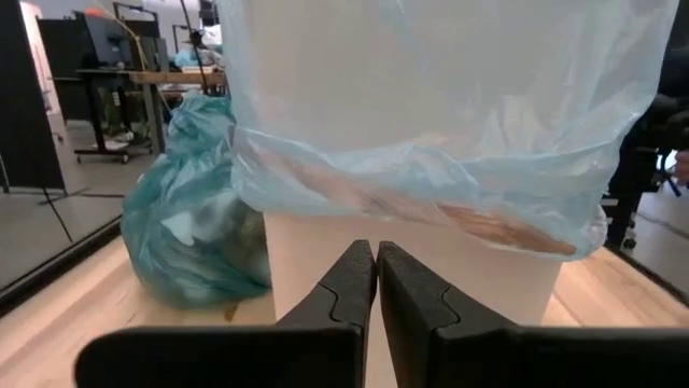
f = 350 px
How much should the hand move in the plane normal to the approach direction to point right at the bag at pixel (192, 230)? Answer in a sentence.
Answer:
Shift 0.151 m left and 0.079 m down.
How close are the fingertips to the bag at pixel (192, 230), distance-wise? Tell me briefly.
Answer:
Close to 0.254 m.
